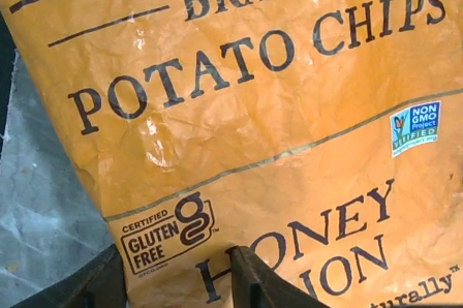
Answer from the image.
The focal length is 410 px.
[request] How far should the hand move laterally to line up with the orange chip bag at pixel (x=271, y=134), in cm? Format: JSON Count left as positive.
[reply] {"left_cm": -2.8}
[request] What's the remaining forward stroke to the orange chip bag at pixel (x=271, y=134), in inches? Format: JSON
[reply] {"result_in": 0.9}
